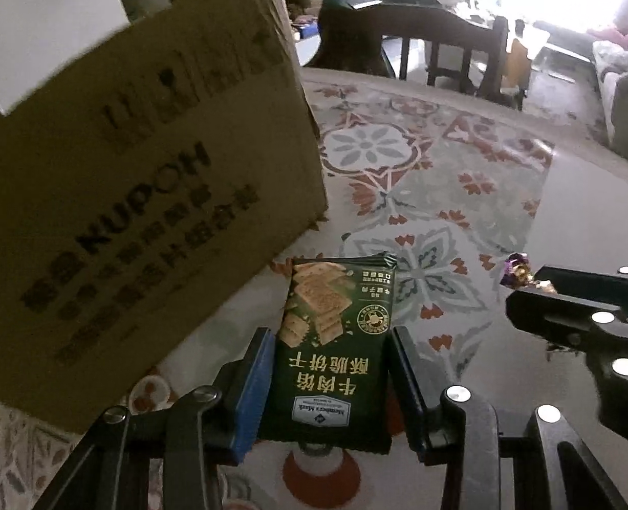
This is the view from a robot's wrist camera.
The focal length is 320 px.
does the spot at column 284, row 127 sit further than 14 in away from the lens no
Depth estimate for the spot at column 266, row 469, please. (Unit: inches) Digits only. 4.7
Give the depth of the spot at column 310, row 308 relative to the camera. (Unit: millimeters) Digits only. 131
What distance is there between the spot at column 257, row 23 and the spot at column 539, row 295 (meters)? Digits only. 0.154
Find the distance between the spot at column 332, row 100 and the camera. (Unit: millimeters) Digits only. 316
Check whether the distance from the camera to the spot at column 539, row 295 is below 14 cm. yes
